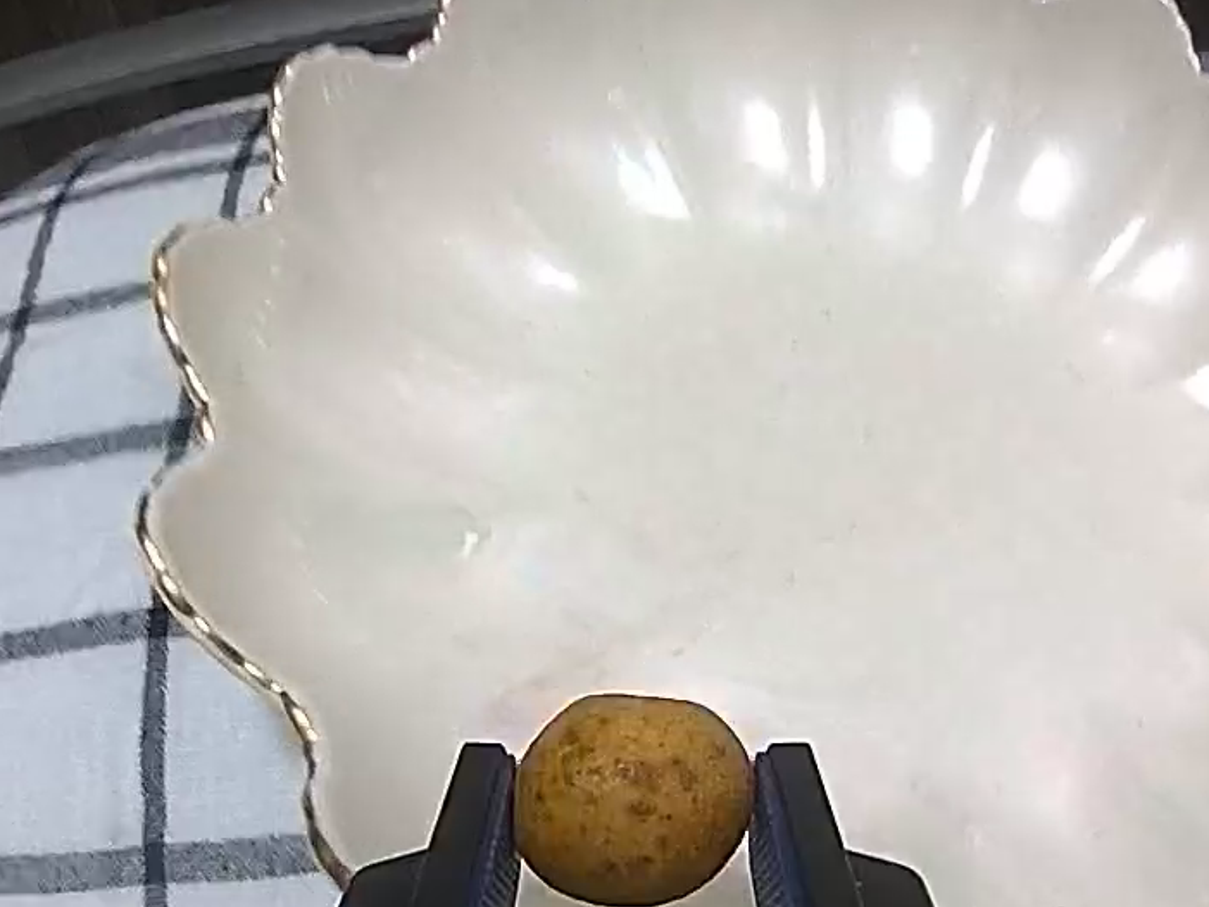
To reach the white scalloped bowl at <851, 350>, the speckled brown-yellow fruit at <630, 809> would have to move horizontally in the image, toward the right.
In image terms, the vertical direction the speckled brown-yellow fruit at <630, 809> must move to reach the white scalloped bowl at <851, 350> is up.
Camera depth of the white scalloped bowl at <851, 350> relative to the speckled brown-yellow fruit at <630, 809>: farther.
